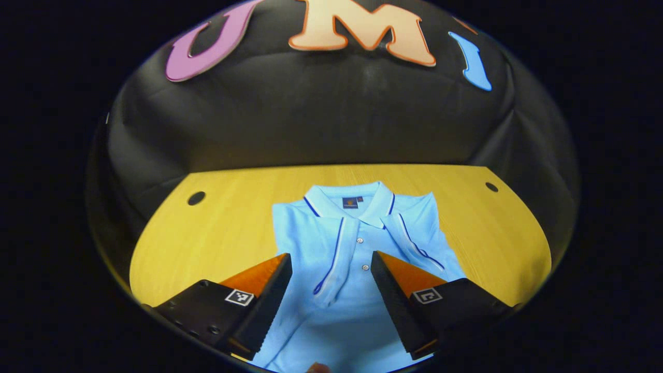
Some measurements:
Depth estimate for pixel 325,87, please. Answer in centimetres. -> The depth is 26.8 cm.
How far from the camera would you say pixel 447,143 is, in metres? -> Its depth is about 0.376 m.
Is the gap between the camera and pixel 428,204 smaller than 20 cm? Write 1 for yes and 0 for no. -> 0
